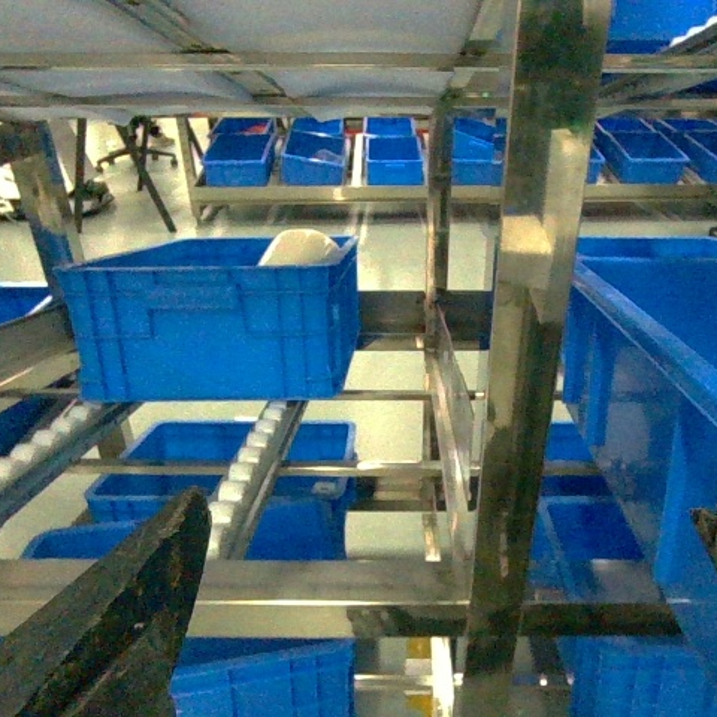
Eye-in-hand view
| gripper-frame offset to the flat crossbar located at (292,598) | Left by 3.6 inches, down by 11.0 inches and forward by 8.1 inches. |
